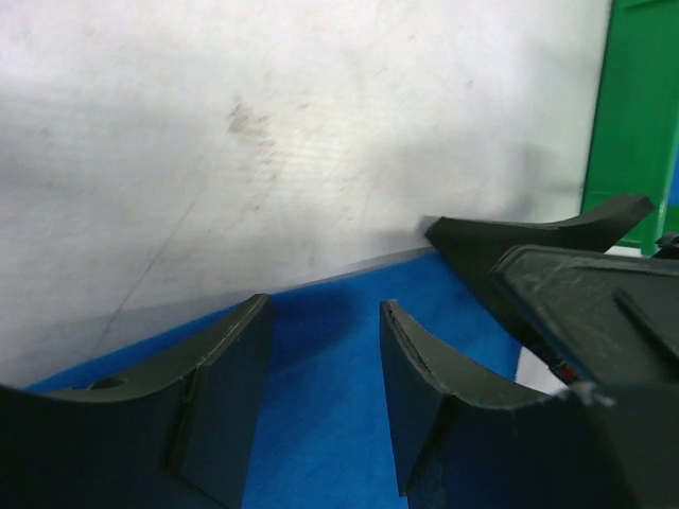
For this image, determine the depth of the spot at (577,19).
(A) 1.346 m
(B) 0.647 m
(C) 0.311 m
C
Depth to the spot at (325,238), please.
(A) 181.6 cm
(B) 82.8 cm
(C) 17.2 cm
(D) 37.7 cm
C
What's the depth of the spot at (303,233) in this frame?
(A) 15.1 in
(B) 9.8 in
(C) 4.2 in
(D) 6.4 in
D
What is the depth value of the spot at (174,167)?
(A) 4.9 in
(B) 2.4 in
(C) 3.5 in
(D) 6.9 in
A
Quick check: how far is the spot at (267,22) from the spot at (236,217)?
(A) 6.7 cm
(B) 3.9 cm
A
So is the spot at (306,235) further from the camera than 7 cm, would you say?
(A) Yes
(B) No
A
